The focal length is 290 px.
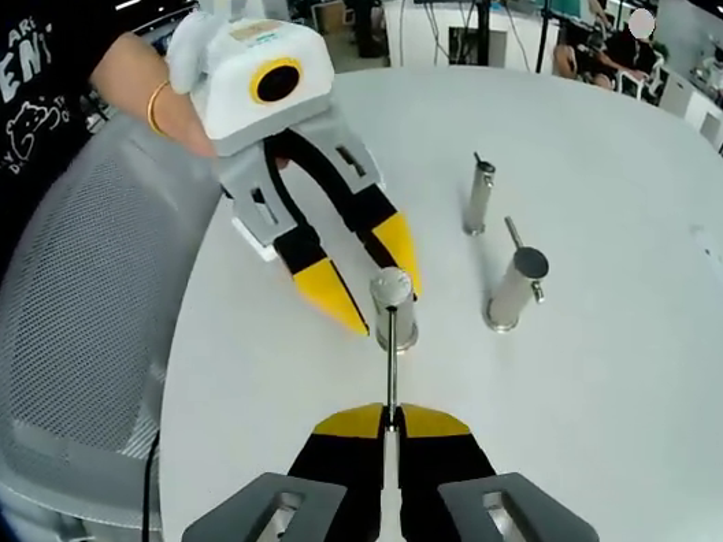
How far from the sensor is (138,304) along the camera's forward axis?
238mm

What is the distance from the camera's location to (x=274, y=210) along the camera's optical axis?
0.15m

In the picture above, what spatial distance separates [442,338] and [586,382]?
108 mm

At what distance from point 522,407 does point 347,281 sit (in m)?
0.15

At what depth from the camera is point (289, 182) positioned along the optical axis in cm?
28.9

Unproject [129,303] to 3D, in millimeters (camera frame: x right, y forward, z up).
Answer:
(-239, 226, -31)

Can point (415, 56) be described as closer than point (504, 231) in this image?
No

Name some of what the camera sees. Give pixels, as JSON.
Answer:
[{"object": "black shirt", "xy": [3, 148]}]

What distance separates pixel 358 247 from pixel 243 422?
15.6 centimetres

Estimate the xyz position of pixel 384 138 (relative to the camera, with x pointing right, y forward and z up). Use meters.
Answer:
(0.025, 0.309, 0.152)

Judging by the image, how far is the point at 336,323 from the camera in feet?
0.64

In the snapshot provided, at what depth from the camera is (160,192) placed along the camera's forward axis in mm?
266

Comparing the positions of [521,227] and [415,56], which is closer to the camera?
[521,227]

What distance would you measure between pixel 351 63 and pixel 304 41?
10.853ft

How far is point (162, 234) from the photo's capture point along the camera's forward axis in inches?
10.72

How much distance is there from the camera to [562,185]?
0.24 meters

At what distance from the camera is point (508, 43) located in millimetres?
1281

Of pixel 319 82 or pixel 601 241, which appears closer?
pixel 319 82
